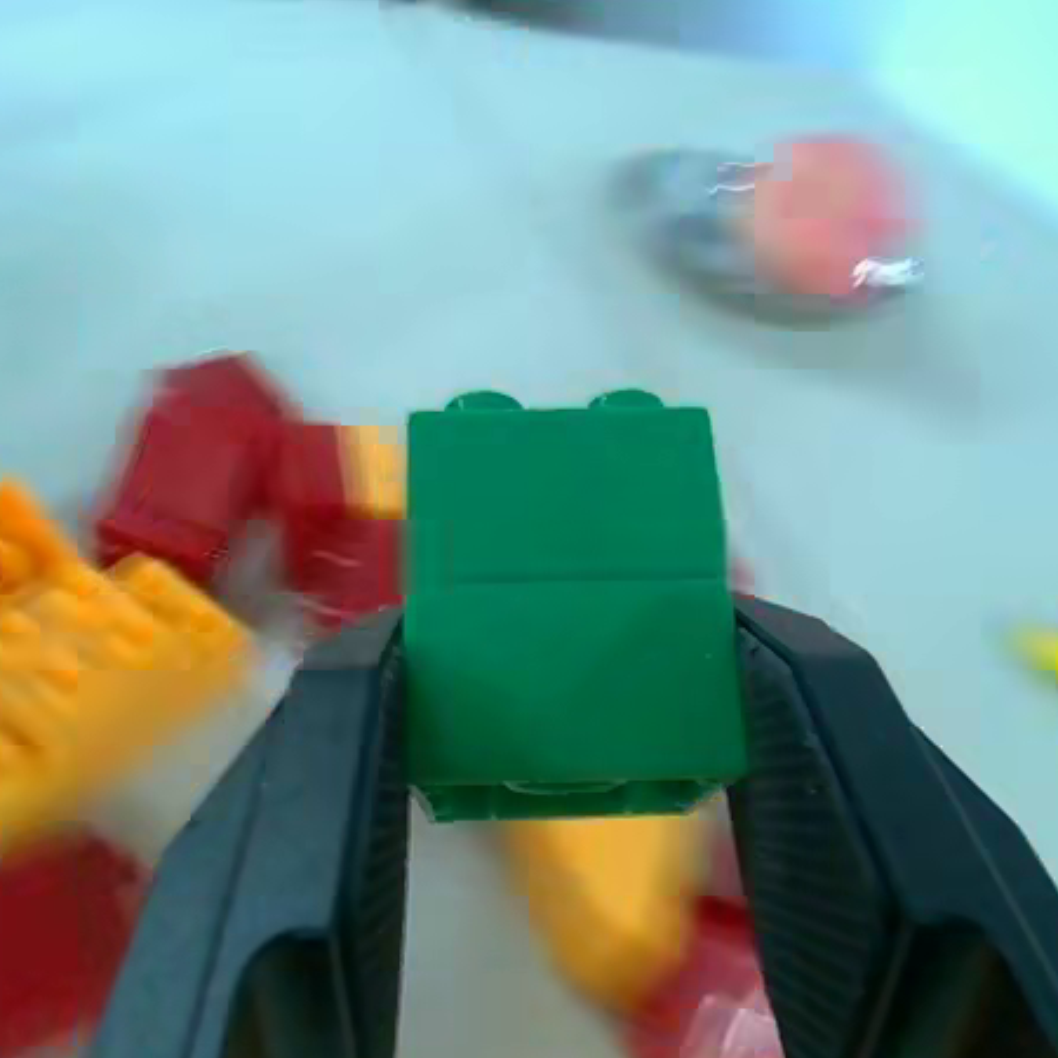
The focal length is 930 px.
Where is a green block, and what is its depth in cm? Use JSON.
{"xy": [567, 610], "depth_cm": 8.9}
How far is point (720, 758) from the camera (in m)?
0.084
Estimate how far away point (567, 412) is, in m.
0.097
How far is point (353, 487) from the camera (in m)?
0.218
